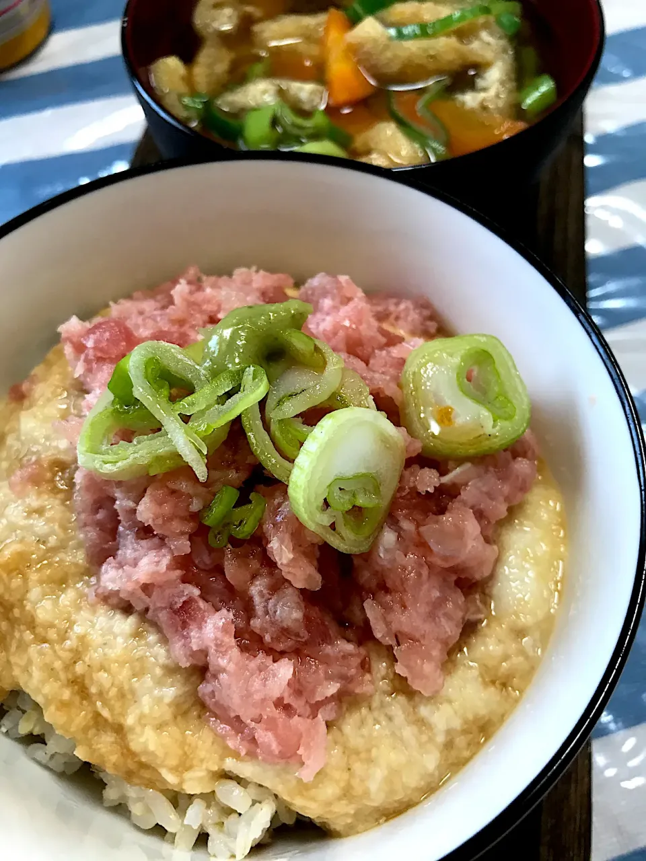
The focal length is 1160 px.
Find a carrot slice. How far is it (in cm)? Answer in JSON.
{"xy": [342, 64], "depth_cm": 30.1}
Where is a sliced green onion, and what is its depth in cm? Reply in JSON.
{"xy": [134, 451], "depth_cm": 19.9}
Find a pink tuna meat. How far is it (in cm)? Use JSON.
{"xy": [285, 569], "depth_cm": 19.4}
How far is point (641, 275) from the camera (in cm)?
29.8
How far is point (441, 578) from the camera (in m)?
0.203
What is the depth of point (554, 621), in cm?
20.6
